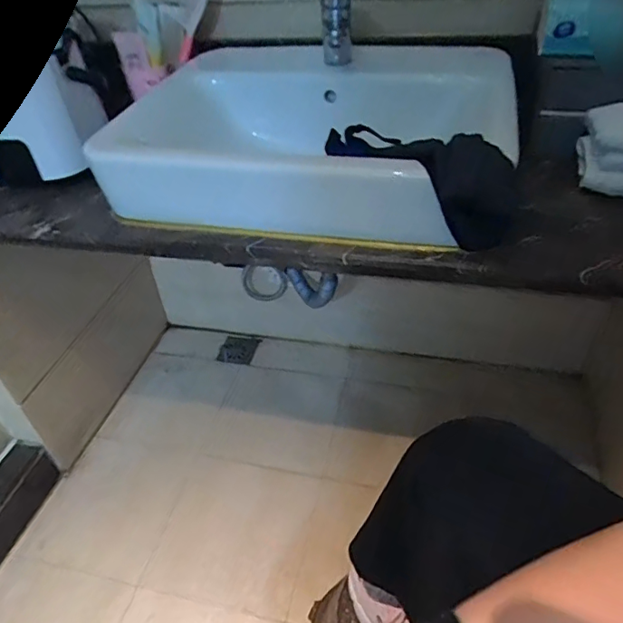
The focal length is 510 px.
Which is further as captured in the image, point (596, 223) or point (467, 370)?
point (467, 370)

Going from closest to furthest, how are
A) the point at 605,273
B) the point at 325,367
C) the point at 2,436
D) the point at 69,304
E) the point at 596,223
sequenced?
1. the point at 605,273
2. the point at 596,223
3. the point at 2,436
4. the point at 69,304
5. the point at 325,367

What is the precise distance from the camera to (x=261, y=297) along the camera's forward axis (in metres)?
1.272

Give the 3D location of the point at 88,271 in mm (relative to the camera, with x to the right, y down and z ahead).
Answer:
(-520, -94, 1193)

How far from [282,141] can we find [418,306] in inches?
20.80

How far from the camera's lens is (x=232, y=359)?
1374mm

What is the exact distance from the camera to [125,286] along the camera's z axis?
4.336 ft

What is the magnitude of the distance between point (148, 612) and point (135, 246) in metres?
0.679

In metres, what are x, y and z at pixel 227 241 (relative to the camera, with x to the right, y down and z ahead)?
(-0.104, -0.087, 0.633)

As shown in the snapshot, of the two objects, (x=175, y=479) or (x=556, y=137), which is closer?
(x=556, y=137)

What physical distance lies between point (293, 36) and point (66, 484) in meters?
1.013

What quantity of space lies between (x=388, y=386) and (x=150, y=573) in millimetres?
663

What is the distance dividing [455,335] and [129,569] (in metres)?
0.863

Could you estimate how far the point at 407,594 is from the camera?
59.6 centimetres

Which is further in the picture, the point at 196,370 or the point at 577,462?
the point at 196,370

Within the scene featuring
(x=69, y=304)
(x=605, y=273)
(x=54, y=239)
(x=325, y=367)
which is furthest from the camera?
(x=325, y=367)

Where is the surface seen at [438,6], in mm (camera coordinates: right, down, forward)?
(178, -427, 717)

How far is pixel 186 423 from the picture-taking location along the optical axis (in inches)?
46.86

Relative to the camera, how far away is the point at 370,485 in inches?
42.81

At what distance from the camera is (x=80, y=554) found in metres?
1.004

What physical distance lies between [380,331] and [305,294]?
0.244 m

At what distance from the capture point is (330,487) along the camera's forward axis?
1098 mm

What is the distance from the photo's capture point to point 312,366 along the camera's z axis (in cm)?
130.2
